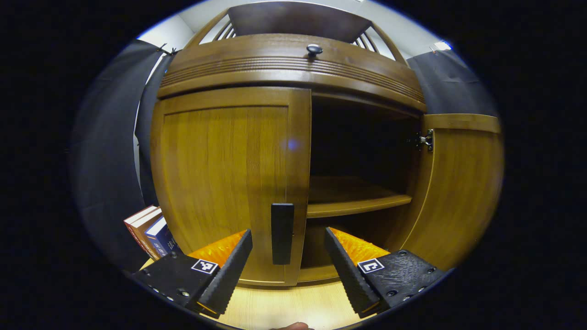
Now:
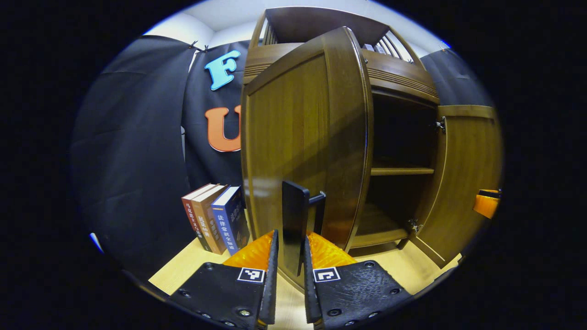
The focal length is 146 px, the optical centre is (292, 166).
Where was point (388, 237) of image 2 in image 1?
hidden
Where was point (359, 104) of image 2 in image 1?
moved
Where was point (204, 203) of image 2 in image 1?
[141, 229]
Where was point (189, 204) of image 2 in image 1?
[130, 228]
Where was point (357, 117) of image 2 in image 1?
moved
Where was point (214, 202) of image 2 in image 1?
[148, 230]
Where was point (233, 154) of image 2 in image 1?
hidden
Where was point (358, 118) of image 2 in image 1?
moved
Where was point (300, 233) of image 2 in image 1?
on the gripper
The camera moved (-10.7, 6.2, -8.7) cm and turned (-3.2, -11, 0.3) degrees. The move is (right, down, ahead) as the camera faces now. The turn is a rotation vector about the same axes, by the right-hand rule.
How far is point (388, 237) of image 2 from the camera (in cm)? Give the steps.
Match in image 1: hidden, so can't triangulate
Depth by eye ≈ 40.4 cm
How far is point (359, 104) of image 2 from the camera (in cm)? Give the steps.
Match in image 1: it moved, so can't triangulate
Depth by eye ≈ 9.5 cm
